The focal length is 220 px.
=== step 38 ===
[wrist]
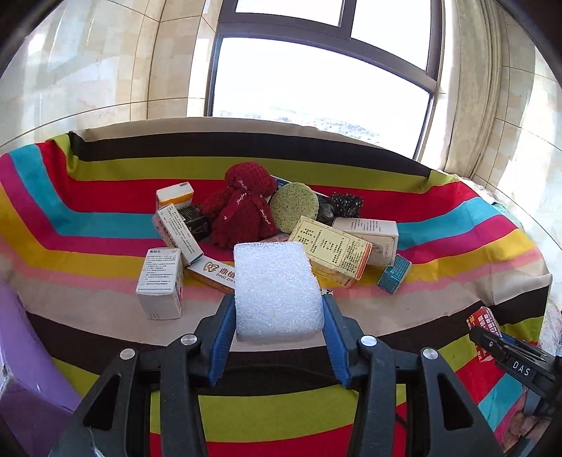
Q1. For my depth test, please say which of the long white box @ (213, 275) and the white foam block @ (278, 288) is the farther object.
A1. the long white box

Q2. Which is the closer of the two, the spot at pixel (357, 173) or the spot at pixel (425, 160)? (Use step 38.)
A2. the spot at pixel (357, 173)

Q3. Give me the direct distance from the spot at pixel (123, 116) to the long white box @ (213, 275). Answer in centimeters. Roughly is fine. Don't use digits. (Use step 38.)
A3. fifty-two centimetres

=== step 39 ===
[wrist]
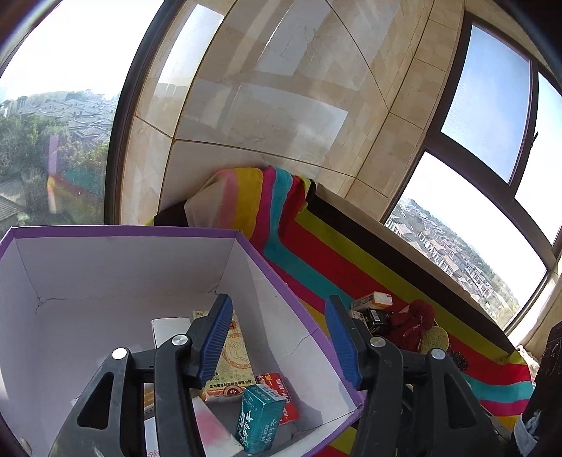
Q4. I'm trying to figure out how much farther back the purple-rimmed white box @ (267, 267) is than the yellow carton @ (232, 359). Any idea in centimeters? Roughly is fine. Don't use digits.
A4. five centimetres

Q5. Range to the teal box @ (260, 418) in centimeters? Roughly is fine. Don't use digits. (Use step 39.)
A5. eleven centimetres

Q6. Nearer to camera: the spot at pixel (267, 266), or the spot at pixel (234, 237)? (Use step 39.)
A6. the spot at pixel (267, 266)

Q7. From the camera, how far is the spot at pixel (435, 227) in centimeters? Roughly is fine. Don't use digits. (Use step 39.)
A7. seventy-five centimetres

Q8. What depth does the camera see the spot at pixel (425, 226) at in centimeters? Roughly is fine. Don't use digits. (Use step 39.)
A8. seventy-seven centimetres

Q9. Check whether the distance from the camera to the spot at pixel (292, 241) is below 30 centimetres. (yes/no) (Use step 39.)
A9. no

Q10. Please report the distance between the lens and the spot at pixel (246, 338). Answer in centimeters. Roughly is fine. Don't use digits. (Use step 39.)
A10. twenty-five centimetres

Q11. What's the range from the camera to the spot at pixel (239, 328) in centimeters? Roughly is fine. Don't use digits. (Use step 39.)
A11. twenty centimetres

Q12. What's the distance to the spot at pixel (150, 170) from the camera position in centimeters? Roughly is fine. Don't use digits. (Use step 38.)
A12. thirty-two centimetres

